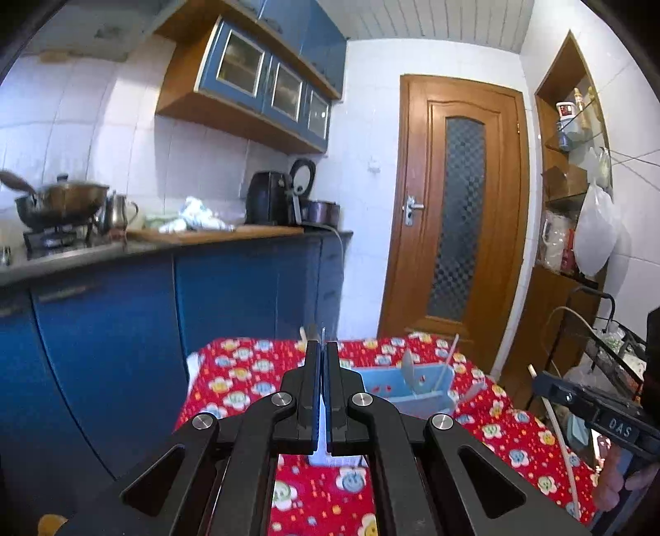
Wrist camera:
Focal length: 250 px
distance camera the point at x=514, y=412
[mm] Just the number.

325

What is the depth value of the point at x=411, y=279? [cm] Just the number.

151.9

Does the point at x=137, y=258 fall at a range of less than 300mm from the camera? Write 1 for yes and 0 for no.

0

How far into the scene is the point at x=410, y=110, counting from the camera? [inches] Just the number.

50.8

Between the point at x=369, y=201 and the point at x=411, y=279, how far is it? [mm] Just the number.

560

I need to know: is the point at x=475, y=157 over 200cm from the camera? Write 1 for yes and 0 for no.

0

